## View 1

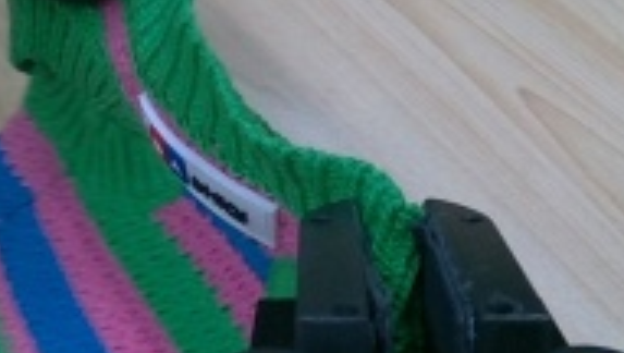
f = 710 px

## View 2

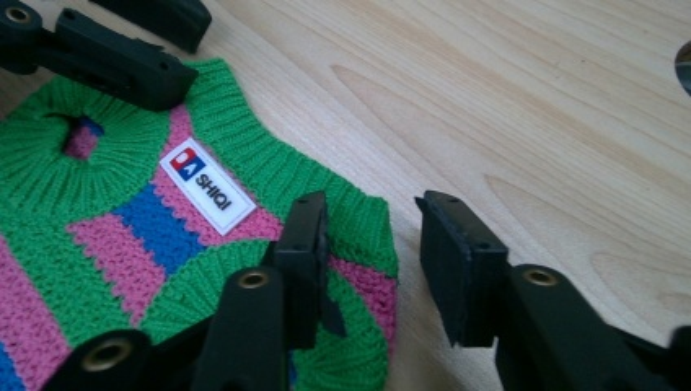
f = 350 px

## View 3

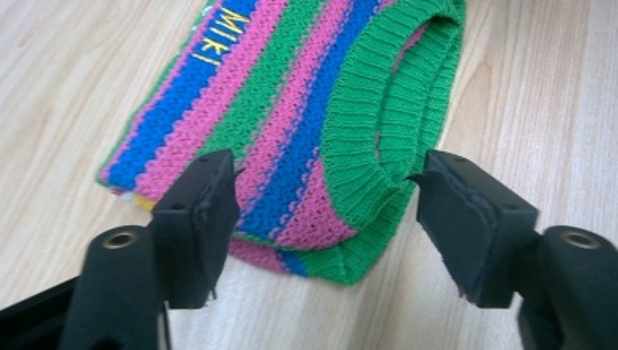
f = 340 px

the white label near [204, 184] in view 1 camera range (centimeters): 14
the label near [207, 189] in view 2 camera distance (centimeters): 11
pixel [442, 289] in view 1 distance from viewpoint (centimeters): 8
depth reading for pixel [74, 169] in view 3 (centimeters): 18
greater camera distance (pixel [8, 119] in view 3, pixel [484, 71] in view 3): pixel [8, 119] in view 3
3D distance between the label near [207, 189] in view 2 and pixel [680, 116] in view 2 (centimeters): 17
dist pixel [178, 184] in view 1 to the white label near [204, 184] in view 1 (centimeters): 6
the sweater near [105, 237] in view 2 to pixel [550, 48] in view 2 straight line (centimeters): 18
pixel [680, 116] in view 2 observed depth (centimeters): 13
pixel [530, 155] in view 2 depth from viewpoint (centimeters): 12
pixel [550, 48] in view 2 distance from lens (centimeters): 14
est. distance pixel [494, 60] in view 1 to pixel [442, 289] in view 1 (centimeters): 16
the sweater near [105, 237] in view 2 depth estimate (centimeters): 11
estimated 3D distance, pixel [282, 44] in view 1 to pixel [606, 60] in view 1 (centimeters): 10
